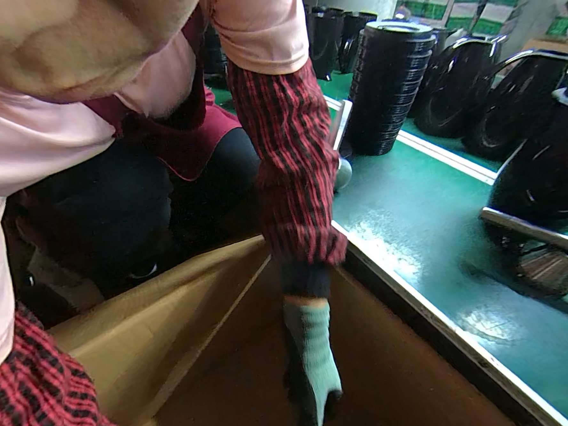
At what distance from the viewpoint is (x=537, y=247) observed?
0.312 metres

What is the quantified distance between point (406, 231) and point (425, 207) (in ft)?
0.258

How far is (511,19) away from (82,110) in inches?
110.47

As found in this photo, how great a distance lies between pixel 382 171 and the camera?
48.1 cm

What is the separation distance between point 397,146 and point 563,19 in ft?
7.221

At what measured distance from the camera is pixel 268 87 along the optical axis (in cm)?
24.6

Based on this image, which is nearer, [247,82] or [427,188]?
[247,82]

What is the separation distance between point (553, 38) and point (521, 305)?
2.306 metres

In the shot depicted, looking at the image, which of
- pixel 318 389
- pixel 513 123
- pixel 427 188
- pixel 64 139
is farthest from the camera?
pixel 513 123

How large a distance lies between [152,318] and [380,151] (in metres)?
0.522

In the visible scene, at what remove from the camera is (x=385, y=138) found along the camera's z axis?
51.9cm

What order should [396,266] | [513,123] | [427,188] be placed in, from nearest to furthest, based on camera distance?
1. [396,266]
2. [427,188]
3. [513,123]

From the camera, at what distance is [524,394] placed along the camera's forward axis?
228 mm

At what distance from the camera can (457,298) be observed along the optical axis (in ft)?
1.078

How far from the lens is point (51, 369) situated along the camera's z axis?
21.7 cm

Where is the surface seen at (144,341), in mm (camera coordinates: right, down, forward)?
(-183, 168, 316)

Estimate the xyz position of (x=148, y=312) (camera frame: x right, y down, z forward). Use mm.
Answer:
(-168, 124, 302)

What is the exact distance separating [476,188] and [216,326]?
1.670ft

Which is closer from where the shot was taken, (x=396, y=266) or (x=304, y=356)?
(x=304, y=356)

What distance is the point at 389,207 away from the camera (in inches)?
16.35

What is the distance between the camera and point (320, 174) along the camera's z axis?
0.289 metres

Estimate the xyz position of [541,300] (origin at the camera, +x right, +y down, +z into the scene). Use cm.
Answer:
(31.3, 10.6, 29.3)

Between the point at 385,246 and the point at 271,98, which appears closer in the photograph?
the point at 271,98
